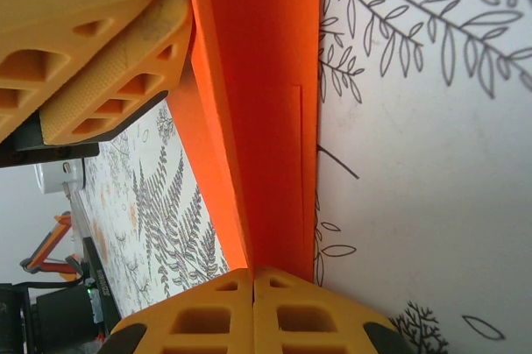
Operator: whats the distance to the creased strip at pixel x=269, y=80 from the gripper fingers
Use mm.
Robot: around 54 millimetres
